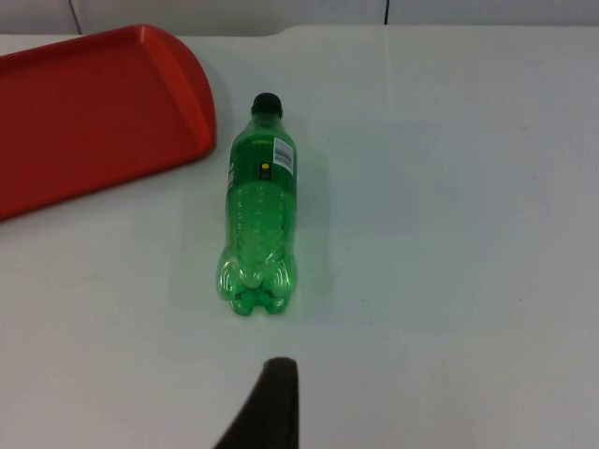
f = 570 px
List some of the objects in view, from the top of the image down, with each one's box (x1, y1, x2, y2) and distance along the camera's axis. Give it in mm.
- red tray: [0, 25, 215, 219]; 618 mm
- green plastic bottle: [217, 93, 297, 315]; 426 mm

